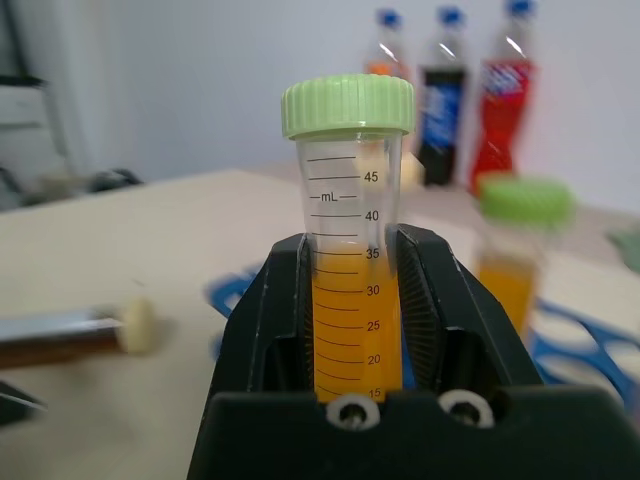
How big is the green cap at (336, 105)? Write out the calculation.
True span ~ 3.2 cm
Opposite edges: (282, 108), (414, 102)
Apparent span = sqrt((414 - 282)**2 + (108 - 102)**2) = 132 px
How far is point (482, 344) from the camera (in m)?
0.064
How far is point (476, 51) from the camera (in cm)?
54.1
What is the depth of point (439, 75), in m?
0.545
